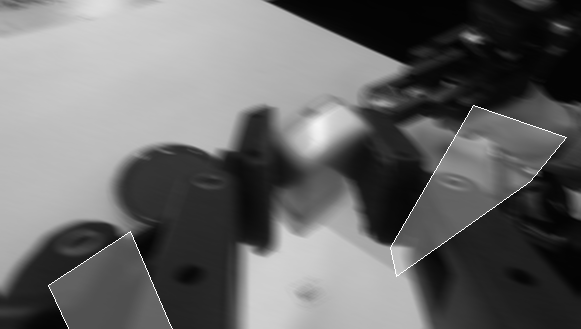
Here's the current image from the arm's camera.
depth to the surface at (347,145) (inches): 4
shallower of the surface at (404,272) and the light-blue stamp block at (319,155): light-blue stamp block at (319,155)
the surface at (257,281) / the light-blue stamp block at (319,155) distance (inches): 6
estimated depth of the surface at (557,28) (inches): 8
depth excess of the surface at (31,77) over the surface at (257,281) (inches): 3
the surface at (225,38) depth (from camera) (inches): 17
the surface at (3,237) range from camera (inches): 8
